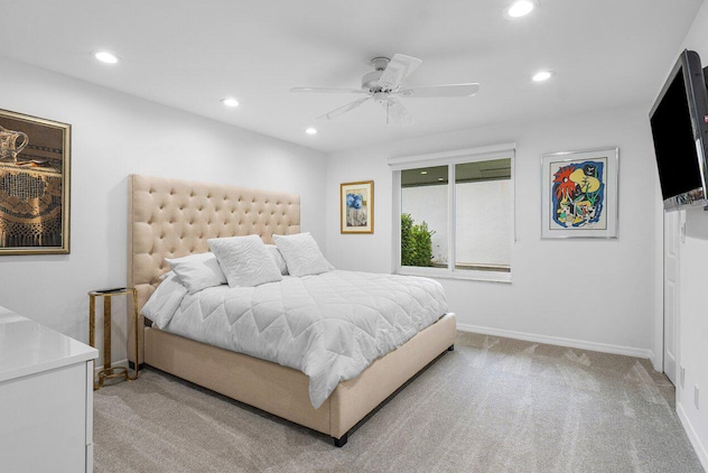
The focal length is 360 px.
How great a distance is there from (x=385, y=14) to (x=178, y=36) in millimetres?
1288

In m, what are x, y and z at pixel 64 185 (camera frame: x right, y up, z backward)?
(-2.22, 0.39, -2.78)

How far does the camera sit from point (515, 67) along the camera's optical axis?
2695 mm

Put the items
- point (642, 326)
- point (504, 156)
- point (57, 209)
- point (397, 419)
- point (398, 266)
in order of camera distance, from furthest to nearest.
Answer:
point (398, 266)
point (504, 156)
point (642, 326)
point (57, 209)
point (397, 419)

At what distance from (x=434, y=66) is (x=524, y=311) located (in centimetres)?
279

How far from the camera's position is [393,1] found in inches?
75.3

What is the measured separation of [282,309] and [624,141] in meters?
3.53

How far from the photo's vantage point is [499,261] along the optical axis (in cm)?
438

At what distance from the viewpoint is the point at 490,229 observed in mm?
4443

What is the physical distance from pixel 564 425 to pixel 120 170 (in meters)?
3.85

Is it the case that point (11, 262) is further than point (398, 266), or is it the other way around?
point (398, 266)

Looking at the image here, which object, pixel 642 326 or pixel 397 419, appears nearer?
pixel 397 419

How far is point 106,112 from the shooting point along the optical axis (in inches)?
120

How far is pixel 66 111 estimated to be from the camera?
281 cm

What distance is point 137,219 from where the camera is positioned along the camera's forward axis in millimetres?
3148

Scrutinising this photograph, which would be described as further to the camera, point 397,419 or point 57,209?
point 57,209

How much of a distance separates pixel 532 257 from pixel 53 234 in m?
4.38

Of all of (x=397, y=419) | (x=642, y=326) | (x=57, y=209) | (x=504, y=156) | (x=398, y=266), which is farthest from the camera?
(x=398, y=266)

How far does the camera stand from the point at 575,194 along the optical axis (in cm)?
372

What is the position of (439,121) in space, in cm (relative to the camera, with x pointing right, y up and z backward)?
(94, 127, -402)

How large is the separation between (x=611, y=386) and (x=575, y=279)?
121 cm

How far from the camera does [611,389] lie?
2763 mm

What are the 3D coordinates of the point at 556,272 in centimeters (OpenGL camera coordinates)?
(213, -38, -385)
